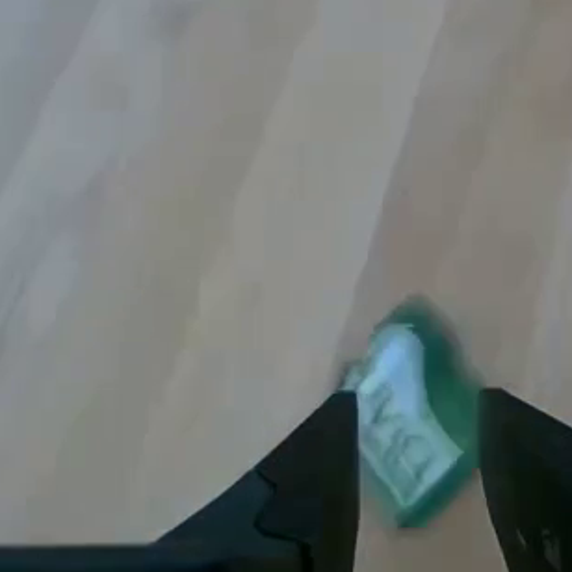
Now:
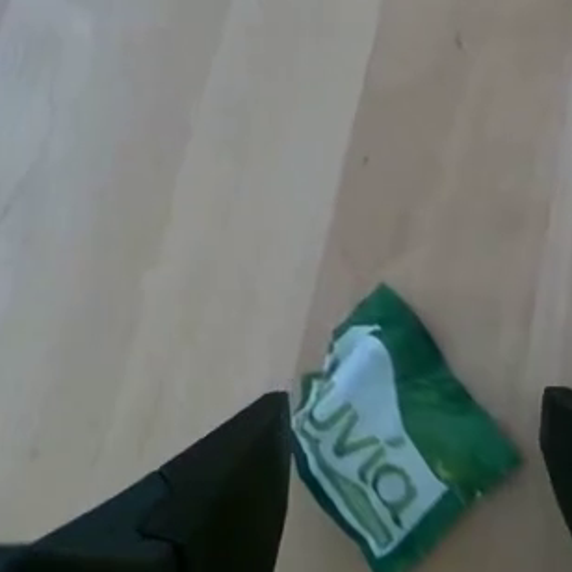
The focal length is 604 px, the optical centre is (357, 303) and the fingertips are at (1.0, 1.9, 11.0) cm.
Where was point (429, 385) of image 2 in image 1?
[451, 374]
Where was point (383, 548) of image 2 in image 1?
[406, 500]
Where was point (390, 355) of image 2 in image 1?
[423, 348]
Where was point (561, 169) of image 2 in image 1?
[562, 220]
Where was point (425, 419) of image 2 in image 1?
[447, 401]
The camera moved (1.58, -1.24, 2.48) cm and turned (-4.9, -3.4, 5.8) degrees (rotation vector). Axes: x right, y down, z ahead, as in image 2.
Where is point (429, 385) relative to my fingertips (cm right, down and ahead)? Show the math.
Match in image 1: (451, 374)
Lens distortion: small
Corrected for the turn = (451, 374) rotated by (4.9, 3.4, -5.8) degrees = (492, 311)
Parallax in y = 311 - 385 = -74 px
Pixels from centre = 311 - 303 = 8 px
Depth = (focal length × move down - pixels from centre × move ahead) / parallax = (604 × (-1.24) - 8 × 2.48) / (-74) = (-748.96 - 19.84) / (-74) = -768.8 / (-74) = 10.4 cm
Right of the camera = (x - centre x) × depth / focal length = (429 - 357) × 10.4 / 604 = 1.2 cm
Down from the camera = (y - centre y) × depth / focal length = (385 - 303) × 10.4 / 604 = 1.4 cm
Offset = (right, down, depth) - fingertips = (1.2, 1.4, 10.4) - (1.0, 1.9, 11.0) = (0.2, -0.5, -0.6) cm
Between the fingers? yes
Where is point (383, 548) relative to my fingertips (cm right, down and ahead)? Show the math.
Match in image 1: (406, 500)
Lens distortion: small
Corrected for the turn = (406, 500) rotated by (4.9, 3.4, -5.8) degrees = (458, 438)
Parallax in y = 438 - 548 = -110 px
Pixels from centre = 438 - 303 = 135 px
Depth = (focal length × move down - pixels from centre × move ahead) / parallax = (604 × (-1.24) - 135 × 2.48) / (-110) = (-748.96 - 334.8) / (-110) = -1083.76 / (-110) = 9.9 cm
Right of the camera = (x - centre x) × depth / focal length = (383 - 357) × 9.9 / 604 = 0.4 cm
Down from the camera = (y - centre y) × depth / focal length = (548 - 303) × 9.9 / 604 = 4.0 cm
Offset = (right, down, depth) - fingertips = (0.4, 4.0, 9.9) - (1.0, 1.9, 11.0) = (-0.6, 2.1, -1.1) cm
Between the fingers? maybe
